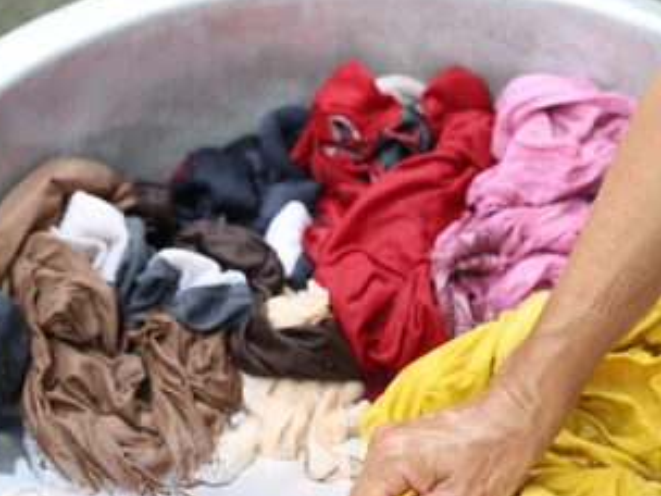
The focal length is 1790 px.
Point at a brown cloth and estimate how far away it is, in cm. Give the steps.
Pixel: (94, 360)
Endpoints: (20, 186), (172, 486)
Span in pixels = √((172 − 20)² + (486 − 186)²) = 336 px
Actual span ≈ 19.4 cm
Distance = focal length × actual span ÷ span in pixels = 1790 × 19.4 ÷ 336 = 103.4 cm
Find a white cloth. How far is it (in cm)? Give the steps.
Pixel: (292, 412)
Endpoints: (279, 457), (327, 292)
Span in pixels = √((327 − 279)² + (457 − 292)²) = 172 px
Actual span ≈ 10.1 cm
Distance = focal length × actual span ÷ span in pixels = 1790 × 10.1 ÷ 172 = 105.1 cm
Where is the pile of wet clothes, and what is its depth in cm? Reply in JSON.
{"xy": [362, 316], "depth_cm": 103.9}
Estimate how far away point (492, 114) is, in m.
1.15
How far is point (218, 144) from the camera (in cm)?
117.1
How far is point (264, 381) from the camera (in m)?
1.06
